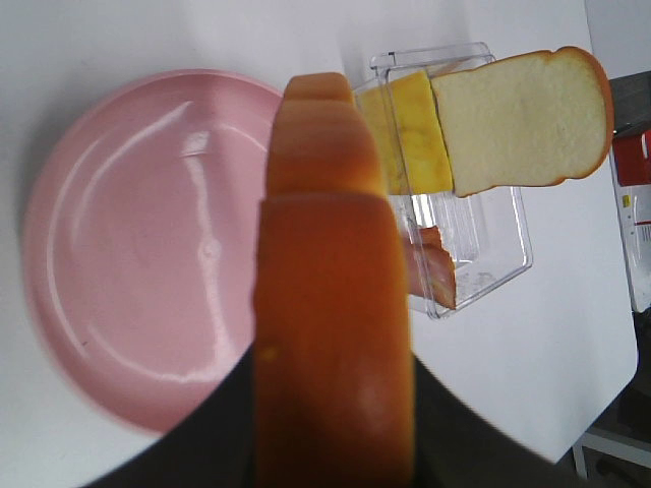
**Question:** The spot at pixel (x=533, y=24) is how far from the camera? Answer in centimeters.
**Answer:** 54 cm

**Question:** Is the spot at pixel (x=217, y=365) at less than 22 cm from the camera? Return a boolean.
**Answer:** false

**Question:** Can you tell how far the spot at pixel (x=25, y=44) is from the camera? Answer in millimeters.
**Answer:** 265 mm

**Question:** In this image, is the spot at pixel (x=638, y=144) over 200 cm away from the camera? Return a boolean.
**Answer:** false

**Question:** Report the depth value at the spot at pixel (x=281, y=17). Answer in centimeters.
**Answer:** 36 cm

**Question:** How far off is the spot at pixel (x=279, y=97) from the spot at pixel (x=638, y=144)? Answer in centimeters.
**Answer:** 146 cm

